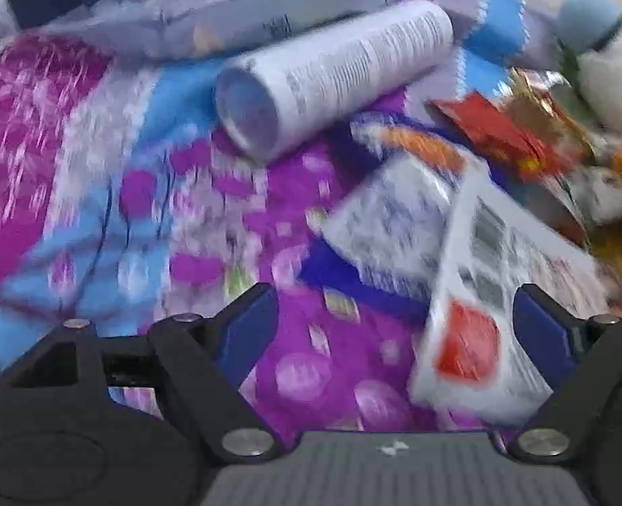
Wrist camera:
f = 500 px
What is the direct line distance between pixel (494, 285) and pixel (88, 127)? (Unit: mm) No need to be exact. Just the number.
209
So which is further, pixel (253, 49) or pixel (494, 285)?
pixel (253, 49)
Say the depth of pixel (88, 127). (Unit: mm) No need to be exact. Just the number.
230
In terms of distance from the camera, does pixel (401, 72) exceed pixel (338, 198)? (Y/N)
Y
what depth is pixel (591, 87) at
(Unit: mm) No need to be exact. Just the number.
374
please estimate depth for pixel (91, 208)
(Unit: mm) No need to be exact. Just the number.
197
